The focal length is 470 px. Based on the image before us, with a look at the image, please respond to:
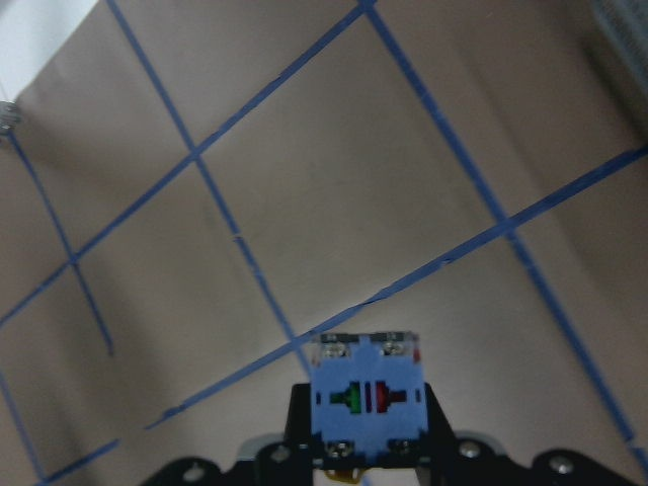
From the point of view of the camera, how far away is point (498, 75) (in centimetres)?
39.7

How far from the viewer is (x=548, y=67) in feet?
1.260

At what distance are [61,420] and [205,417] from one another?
0.207 m

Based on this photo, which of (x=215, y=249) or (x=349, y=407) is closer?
(x=349, y=407)

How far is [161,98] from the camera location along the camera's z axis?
510mm

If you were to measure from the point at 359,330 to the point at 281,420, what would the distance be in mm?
128

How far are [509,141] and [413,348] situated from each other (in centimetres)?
30.8

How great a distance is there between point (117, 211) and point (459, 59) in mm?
396

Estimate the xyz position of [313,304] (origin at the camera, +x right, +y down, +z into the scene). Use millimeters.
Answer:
(-16, 63, 460)

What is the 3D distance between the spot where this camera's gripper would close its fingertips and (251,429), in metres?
0.367

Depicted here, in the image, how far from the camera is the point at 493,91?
1.310ft

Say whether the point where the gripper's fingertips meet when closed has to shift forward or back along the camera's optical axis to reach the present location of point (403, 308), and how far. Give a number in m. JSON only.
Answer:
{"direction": "forward", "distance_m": 0.272}

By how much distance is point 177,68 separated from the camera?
502 millimetres

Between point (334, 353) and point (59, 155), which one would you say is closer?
point (334, 353)

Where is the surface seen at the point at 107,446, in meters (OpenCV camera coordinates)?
(-0.261, 0.243, 0.549)

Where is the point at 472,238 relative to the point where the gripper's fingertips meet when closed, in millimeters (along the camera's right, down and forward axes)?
(114, -61, 250)

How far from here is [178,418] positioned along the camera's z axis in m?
0.515

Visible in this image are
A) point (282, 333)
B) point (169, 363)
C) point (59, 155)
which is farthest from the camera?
point (59, 155)

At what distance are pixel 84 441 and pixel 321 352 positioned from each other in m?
0.550

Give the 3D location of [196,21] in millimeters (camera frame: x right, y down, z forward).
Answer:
(-140, -230, 492)

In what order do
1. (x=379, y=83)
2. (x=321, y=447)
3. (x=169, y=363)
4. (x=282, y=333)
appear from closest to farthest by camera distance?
(x=321, y=447) < (x=379, y=83) < (x=282, y=333) < (x=169, y=363)

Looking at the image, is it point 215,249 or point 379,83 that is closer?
point 379,83

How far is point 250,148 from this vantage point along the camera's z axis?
1.561ft

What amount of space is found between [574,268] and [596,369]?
0.084 meters

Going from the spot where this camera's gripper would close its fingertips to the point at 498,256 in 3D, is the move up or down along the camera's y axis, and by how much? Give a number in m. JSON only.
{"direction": "up", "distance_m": 0.045}

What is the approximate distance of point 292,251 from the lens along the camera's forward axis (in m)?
0.465

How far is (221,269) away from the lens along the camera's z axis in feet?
1.614
